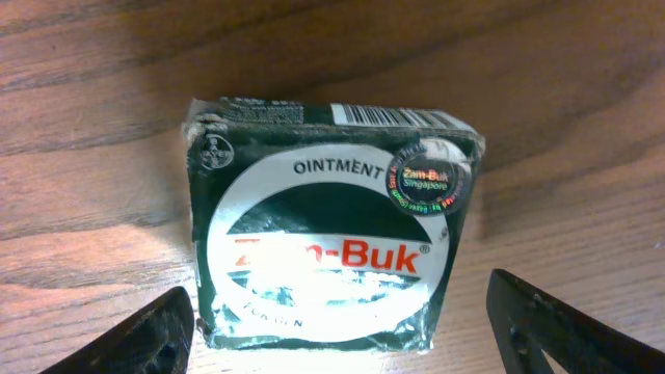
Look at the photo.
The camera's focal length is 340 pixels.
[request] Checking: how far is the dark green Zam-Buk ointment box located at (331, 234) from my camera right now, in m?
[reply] 0.078 m
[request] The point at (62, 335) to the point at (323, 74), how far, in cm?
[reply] 12.6 cm
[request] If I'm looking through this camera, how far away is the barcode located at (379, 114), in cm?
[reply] 8.0 cm
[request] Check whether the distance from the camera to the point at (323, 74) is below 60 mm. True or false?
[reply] false
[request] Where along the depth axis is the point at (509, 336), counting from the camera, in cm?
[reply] 8.3 cm
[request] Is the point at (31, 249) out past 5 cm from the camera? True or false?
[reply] true
